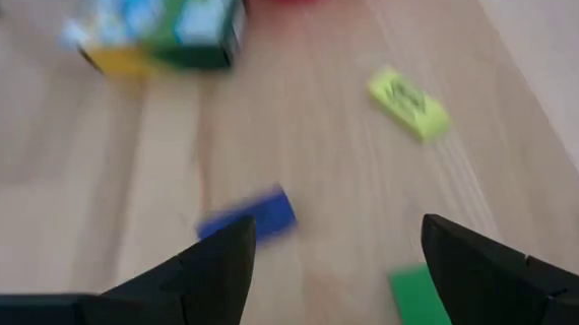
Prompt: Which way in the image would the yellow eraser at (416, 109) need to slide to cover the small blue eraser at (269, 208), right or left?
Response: left

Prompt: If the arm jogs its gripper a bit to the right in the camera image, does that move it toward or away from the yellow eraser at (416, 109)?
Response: toward

